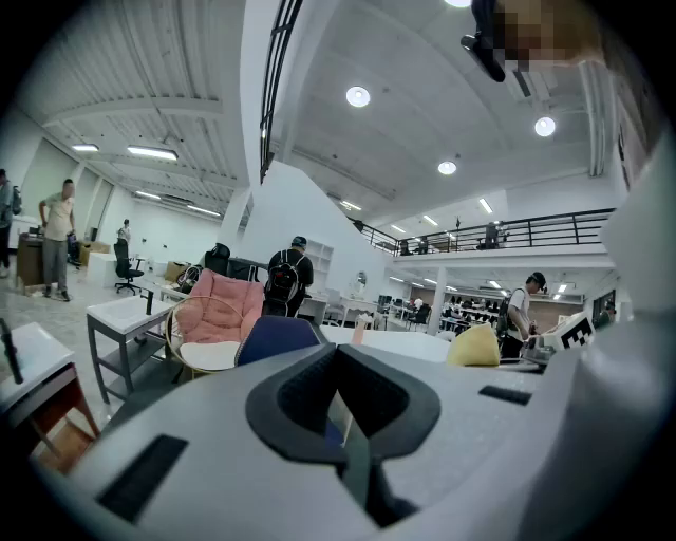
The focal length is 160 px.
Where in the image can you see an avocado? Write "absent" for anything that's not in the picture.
absent
